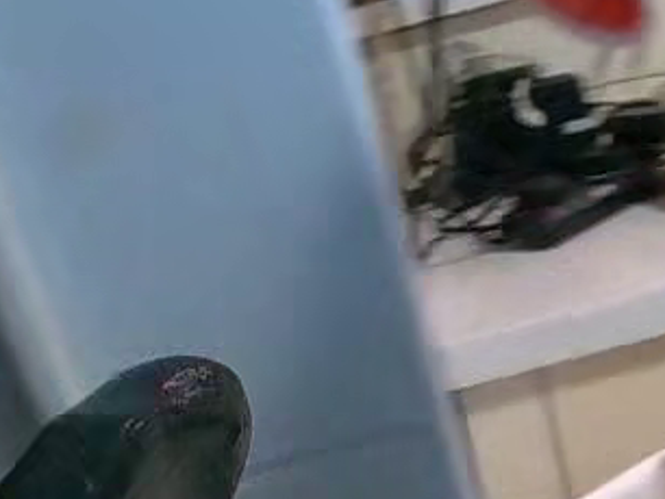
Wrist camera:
the point at (648, 341) distance from lens ... 57.0cm.
the point at (55, 107) distance from lens ... 31.0cm.
the point at (103, 259) distance from lens ... 32.2cm.
the point at (483, 346) distance from lens ... 56.4cm.
the point at (314, 29) distance from lens ... 30.9cm.
the point at (320, 471) distance from lens ... 34.2cm.
